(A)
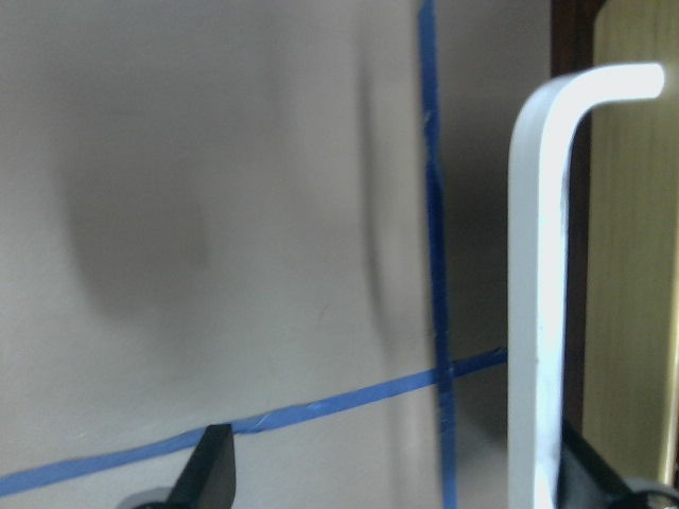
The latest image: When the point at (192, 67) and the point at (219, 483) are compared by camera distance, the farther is the point at (192, 67).
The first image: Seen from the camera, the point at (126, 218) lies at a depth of 0.22 m.
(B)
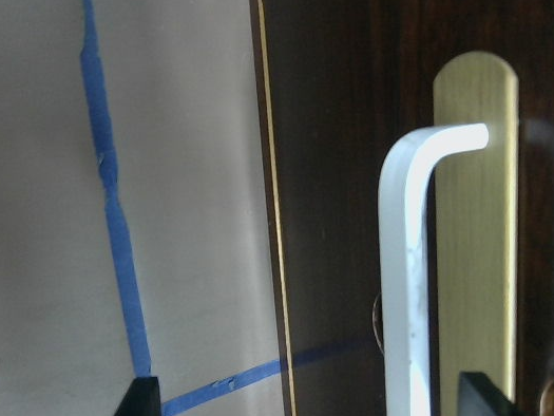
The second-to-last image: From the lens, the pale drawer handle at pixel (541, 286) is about 0.14 m away.
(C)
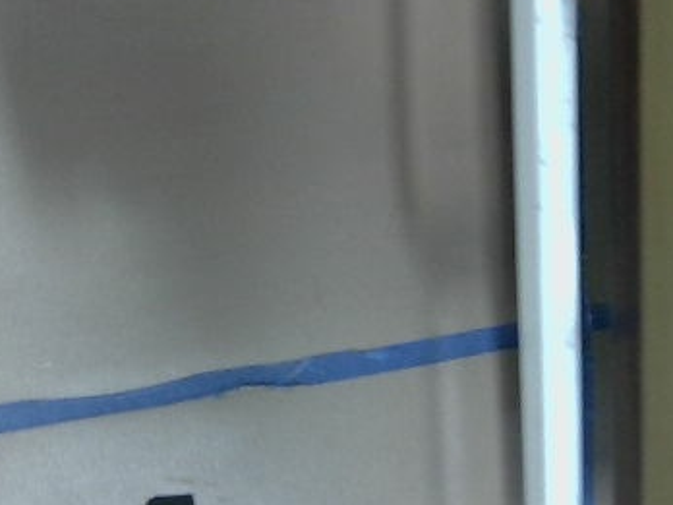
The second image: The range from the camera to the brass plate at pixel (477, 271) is 0.16 m.
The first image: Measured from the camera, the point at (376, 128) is 0.25 m away.
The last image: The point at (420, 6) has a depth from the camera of 0.30 m.
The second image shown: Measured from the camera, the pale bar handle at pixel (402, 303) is 0.16 m away.
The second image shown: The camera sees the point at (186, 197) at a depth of 0.28 m.
